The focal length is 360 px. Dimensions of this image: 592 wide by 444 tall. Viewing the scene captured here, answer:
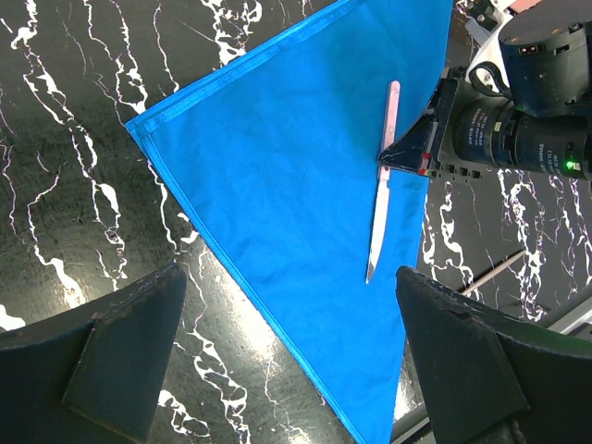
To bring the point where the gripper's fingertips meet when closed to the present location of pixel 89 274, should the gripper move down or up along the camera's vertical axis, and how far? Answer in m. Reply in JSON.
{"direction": "down", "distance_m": 0.023}

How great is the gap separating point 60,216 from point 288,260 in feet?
0.685

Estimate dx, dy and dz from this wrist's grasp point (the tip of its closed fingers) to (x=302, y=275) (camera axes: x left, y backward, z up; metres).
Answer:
(-0.008, -0.237, -0.034)

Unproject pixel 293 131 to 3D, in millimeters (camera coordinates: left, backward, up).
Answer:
(4, -376, 97)

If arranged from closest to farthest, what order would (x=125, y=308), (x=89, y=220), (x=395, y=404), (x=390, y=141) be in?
(x=125, y=308) < (x=89, y=220) < (x=390, y=141) < (x=395, y=404)

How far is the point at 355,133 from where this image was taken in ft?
1.330

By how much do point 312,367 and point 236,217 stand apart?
0.184 m

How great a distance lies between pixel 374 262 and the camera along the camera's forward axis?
1.377ft

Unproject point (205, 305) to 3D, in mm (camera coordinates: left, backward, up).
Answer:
(89, -349, -78)

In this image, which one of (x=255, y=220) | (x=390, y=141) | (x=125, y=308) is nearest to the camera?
(x=125, y=308)

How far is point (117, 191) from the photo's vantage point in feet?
1.030

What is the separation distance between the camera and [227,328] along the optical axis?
0.358 m

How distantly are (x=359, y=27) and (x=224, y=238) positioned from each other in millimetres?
278

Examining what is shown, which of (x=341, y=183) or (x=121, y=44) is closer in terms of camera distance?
(x=121, y=44)

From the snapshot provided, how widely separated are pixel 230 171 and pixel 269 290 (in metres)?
0.127

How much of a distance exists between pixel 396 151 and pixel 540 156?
0.152m

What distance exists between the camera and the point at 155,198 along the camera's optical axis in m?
0.327

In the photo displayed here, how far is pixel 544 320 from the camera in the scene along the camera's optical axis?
21.98 inches

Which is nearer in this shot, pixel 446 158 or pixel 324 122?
pixel 446 158

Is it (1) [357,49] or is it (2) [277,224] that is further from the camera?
(1) [357,49]

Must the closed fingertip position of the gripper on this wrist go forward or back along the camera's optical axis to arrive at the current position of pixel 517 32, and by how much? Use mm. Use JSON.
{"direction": "forward", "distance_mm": 70}

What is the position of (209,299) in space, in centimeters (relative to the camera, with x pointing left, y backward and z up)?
(8.5, -35.0, -7.2)

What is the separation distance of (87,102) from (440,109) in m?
0.308

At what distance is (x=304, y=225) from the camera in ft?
1.262

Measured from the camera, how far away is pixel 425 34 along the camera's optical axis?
436mm

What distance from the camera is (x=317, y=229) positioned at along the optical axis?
0.391 meters

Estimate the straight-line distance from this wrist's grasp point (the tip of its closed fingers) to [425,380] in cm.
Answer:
6.3
